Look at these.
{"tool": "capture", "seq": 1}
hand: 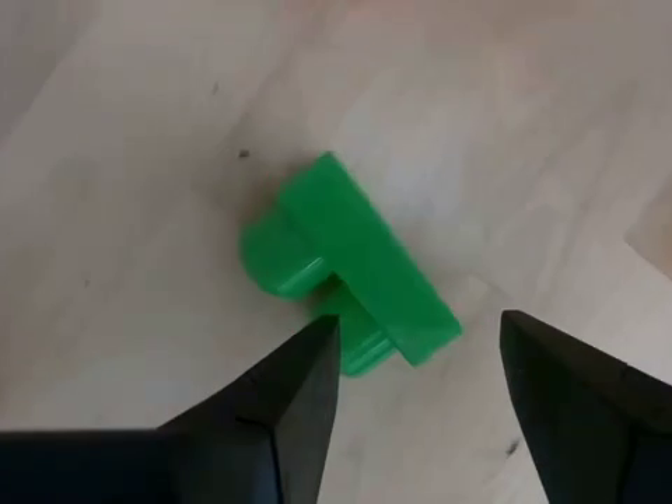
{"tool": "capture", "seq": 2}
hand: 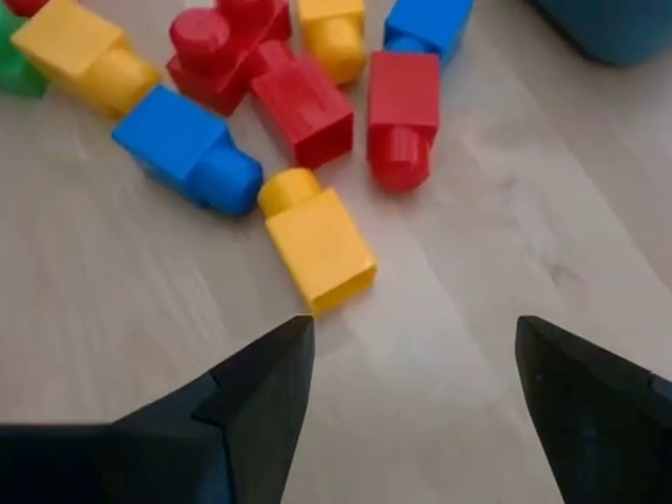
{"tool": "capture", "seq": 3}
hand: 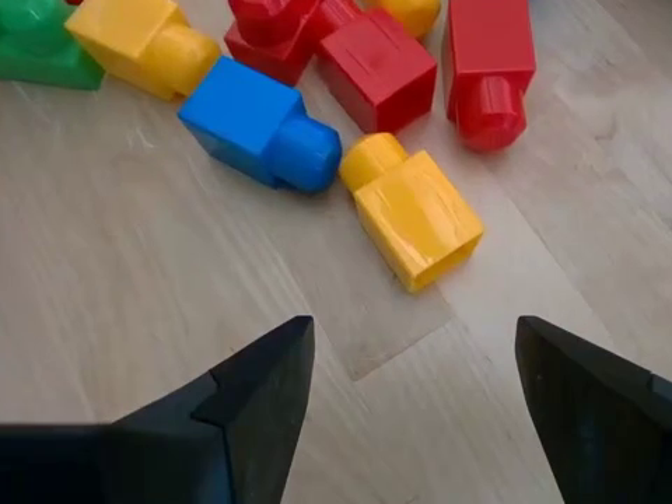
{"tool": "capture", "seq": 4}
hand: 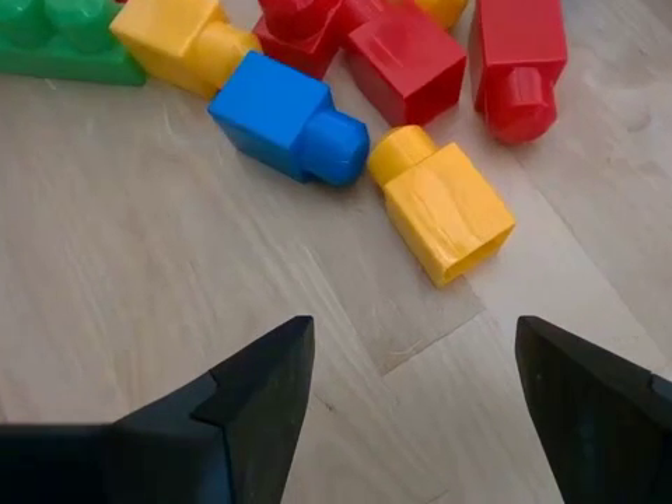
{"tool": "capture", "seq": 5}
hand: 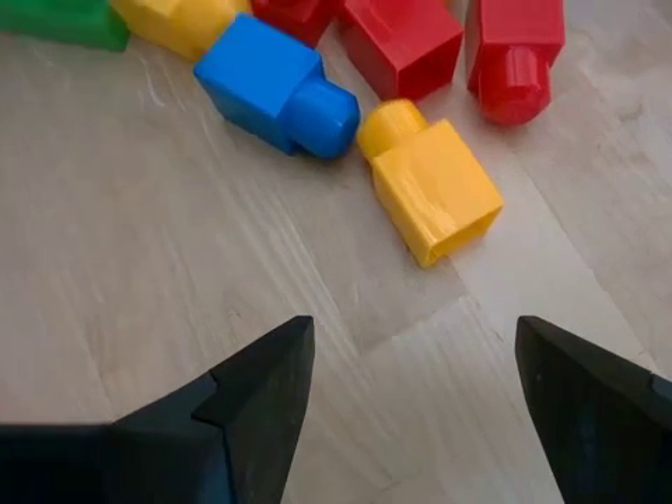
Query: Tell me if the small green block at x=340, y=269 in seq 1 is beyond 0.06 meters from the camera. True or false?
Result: true
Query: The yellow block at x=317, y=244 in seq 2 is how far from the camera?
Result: 0.178 meters
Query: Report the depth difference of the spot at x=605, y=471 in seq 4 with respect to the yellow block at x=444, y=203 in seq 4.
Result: -0.087 meters
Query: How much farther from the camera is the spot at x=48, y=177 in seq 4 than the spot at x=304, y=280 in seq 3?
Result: 0.034 meters
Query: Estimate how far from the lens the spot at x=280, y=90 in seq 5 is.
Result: 0.167 meters
